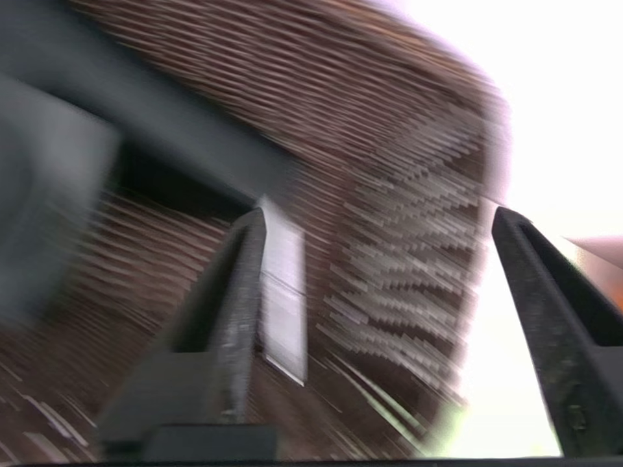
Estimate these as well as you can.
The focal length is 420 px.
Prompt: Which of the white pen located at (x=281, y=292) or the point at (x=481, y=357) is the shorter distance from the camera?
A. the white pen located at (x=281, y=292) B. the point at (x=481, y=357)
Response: A

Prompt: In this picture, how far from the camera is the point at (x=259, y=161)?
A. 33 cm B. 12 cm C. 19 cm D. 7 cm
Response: C

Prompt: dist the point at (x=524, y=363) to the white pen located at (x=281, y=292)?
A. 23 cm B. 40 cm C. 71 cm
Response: A

